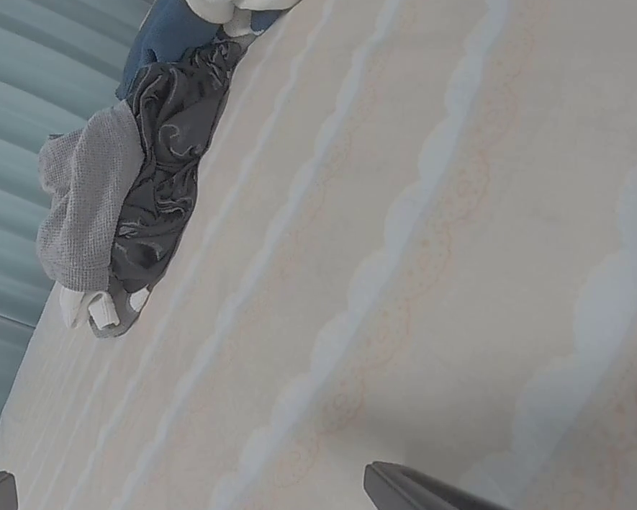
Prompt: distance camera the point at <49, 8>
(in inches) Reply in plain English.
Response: The point at <49, 8> sits 40.2 inches from the camera.

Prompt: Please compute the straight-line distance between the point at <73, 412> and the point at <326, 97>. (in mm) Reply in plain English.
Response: The distance separating the point at <73, 412> and the point at <326, 97> is roughly 417 millimeters.

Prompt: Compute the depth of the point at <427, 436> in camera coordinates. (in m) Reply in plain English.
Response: Measured from the camera, the point at <427, 436> is 0.107 meters away.

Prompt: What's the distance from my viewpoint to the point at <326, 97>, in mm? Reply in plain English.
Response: The point at <326, 97> is at a depth of 224 millimeters.

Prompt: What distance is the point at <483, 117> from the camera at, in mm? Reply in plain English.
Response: The camera is separated from the point at <483, 117> by 139 millimeters.

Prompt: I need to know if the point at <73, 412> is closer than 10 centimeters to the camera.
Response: Nope.

